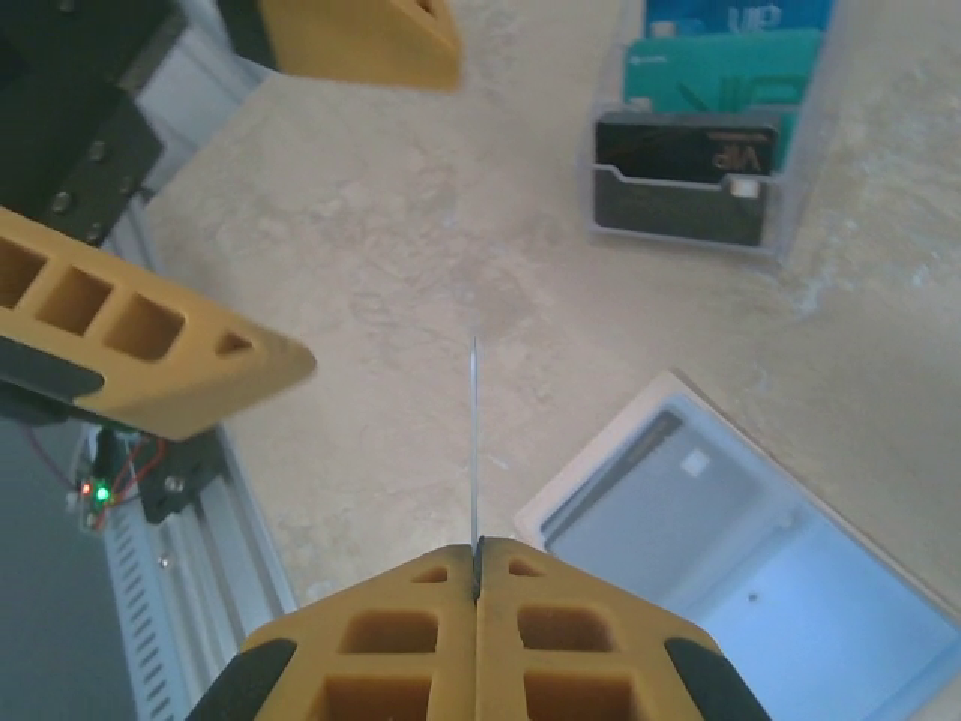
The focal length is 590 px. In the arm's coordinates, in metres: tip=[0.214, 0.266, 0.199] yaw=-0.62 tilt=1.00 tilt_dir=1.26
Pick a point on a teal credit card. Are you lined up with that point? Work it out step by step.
Teal credit card: at (756, 71)
Spot straight below the gripper: (674, 619)
Error right in the picture ≈ 0.076 m
Error up in the picture ≈ 0.224 m
Picture right, in the arm's axes = (cos(yaw), sin(yaw)) = (cos(-0.62), sin(-0.62)) = (0.814, -0.581)
Picture up, in the arm's axes = (-sin(yaw), cos(yaw)) = (0.581, 0.814)
Move = error right × picture right + error up × picture up = 0.076 × (0.814, -0.581) + 0.224 × (0.581, 0.814) = (0.192, 0.138) m
New position = tip + move = (0.214, 0.266) + (0.192, 0.138) = (0.406, 0.404) m
Distance to move = √(0.192² + 0.138²) = 0.236 m
Lined up (within 0.02 m)? 0.236 ≥ 0.02, so no
